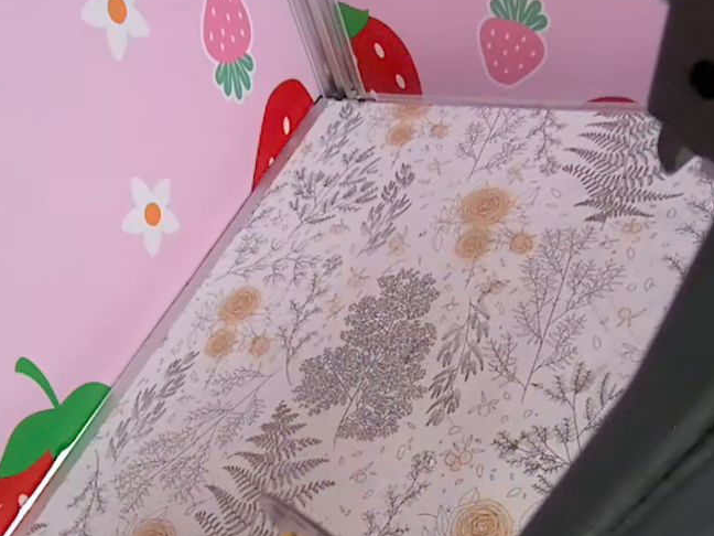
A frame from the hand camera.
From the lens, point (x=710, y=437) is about 3.1 in away.
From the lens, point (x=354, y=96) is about 34.1 in away.
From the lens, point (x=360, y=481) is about 19.1 in away.
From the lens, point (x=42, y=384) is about 23.7 in away.
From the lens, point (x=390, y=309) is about 23.2 in away.
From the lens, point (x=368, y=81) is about 34.5 in away.
